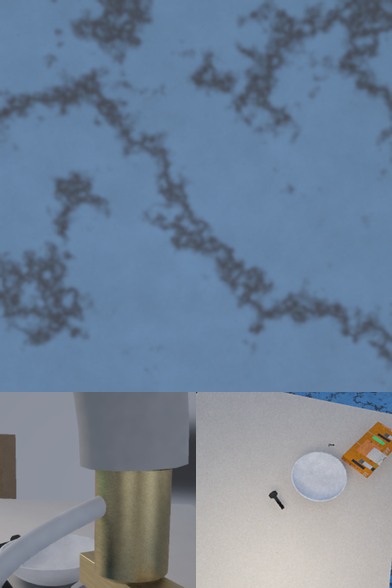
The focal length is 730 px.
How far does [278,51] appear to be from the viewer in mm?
1005

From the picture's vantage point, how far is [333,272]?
1.06m

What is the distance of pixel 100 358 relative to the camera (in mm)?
1122

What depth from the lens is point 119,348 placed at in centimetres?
111.6

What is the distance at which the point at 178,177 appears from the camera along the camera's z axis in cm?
105.1
